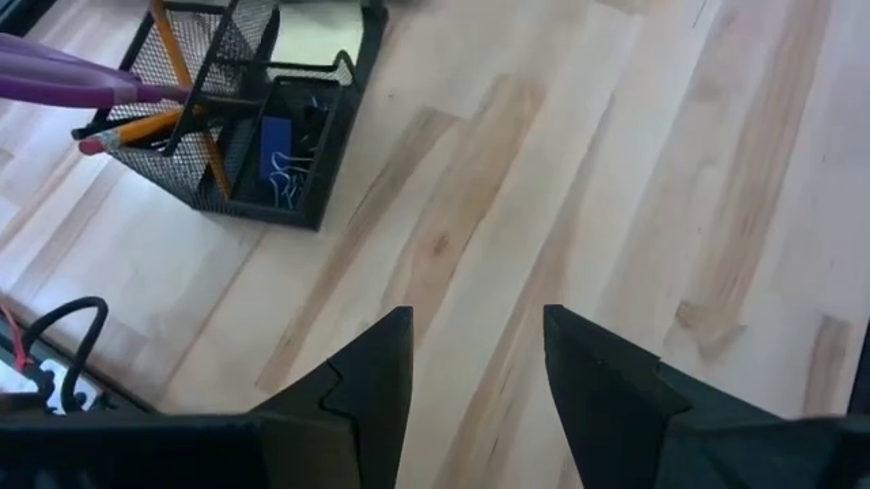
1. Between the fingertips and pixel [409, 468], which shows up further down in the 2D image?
Pixel [409, 468]
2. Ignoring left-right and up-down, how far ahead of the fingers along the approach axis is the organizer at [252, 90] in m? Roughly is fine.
0.24 meters
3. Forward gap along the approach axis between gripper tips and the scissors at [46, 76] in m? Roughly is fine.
0.13 meters
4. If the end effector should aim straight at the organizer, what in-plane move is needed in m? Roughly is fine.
Left: 0.15 meters, up: 0.05 meters
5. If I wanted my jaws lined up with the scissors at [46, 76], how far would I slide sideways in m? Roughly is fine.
Left: 0.20 meters
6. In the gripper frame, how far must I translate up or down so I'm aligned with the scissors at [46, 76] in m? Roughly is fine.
Up: 0.06 meters
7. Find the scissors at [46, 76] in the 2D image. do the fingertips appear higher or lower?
Lower
